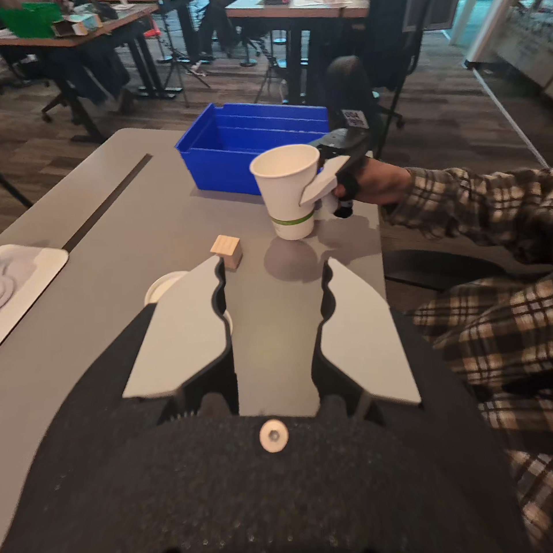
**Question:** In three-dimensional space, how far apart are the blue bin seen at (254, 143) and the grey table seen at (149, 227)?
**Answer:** roughly 34.9 centimeters

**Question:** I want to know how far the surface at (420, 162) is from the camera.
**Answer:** roughly 184.2 centimeters

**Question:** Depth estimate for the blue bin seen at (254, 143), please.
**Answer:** roughly 61.1 centimeters

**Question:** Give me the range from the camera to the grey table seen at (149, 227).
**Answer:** roughly 47.3 centimeters

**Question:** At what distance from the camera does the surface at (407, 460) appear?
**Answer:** roughly 4.6 centimeters

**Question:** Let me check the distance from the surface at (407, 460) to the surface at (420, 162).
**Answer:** roughly 231.3 centimeters

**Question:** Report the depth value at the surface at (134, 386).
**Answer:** roughly 6.2 centimeters

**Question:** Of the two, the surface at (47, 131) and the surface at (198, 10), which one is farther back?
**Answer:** the surface at (198, 10)

